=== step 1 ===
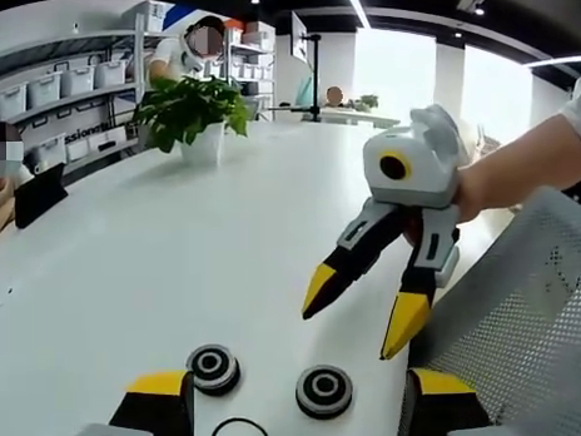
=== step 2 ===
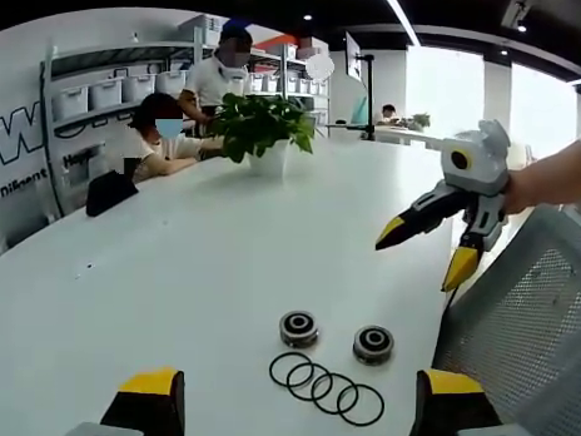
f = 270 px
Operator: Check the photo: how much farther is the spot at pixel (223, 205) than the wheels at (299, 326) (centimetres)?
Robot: 41.5 cm
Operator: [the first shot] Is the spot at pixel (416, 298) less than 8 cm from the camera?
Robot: no
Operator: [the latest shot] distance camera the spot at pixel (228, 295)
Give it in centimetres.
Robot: 34.2 cm
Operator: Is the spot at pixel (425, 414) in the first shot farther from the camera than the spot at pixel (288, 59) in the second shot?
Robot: no
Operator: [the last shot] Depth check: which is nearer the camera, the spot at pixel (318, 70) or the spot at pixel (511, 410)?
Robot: the spot at pixel (511, 410)
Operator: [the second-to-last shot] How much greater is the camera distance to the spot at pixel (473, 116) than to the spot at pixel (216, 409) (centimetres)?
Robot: 372.5 cm
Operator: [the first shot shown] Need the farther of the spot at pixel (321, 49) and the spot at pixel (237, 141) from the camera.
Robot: the spot at pixel (321, 49)
